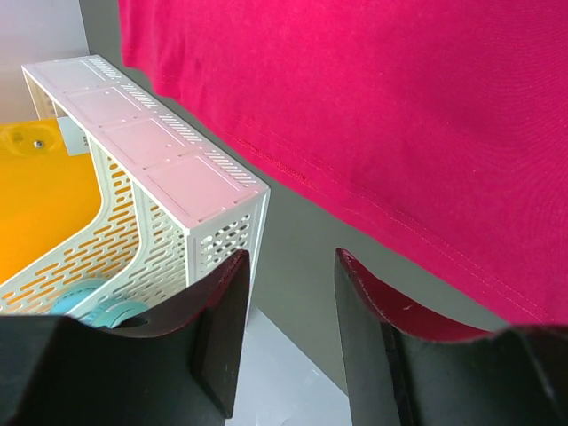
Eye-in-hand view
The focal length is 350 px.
> Measuring sideways from the red cloth at x=413, y=115, which edge of the frame, left or right, could a ruler reach in the shortest distance?
right
> Suppose a robot drags the white slotted plastic organiser at x=182, y=206 a little to the right. Relative to the image, is that away from the centre or toward the centre?
toward the centre
